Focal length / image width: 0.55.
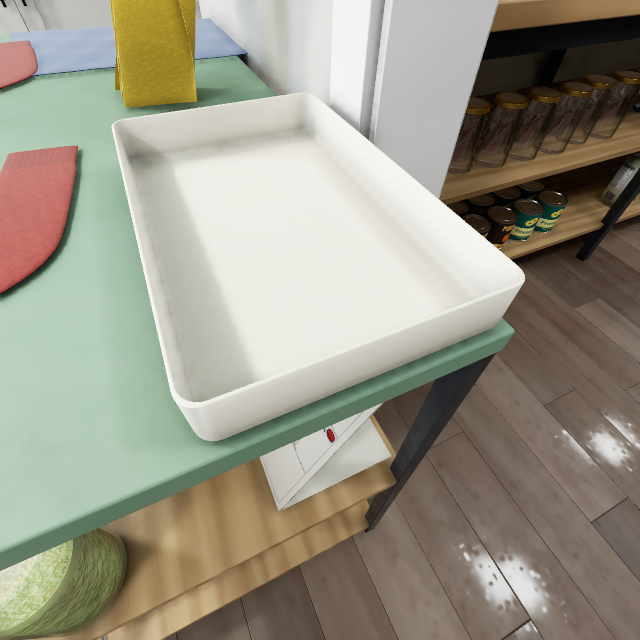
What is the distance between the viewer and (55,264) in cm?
31.4

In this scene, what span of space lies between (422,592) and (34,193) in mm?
1015

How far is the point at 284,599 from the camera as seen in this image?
0.80 metres

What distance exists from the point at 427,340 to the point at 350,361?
2.33 inches

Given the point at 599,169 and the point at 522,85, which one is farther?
the point at 599,169

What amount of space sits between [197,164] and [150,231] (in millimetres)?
131

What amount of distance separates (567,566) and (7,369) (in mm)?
1140

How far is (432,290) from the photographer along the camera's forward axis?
11.66 inches

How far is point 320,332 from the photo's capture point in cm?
26.6

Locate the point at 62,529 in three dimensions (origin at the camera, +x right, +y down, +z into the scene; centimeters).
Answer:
(-13.7, 11.2, 19.2)

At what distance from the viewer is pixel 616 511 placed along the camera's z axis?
36.51 inches

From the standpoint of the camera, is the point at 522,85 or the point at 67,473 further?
the point at 522,85

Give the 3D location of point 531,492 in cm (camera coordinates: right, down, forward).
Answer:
(55.9, 45.6, 95.3)

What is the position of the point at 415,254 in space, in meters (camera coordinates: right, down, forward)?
(0.086, -0.059, 0.325)

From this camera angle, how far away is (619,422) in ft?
3.55

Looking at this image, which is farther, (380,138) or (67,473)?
(380,138)

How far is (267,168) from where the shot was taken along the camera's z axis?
0.42m

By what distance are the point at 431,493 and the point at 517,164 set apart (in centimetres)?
95.1

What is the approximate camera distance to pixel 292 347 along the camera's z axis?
25.7cm

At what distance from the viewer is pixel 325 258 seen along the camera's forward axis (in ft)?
1.05

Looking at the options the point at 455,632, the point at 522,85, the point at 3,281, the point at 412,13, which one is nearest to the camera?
the point at 3,281

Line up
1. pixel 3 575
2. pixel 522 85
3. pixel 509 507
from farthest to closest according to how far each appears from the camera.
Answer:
pixel 522 85
pixel 509 507
pixel 3 575

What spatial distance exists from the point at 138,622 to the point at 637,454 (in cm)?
131.5
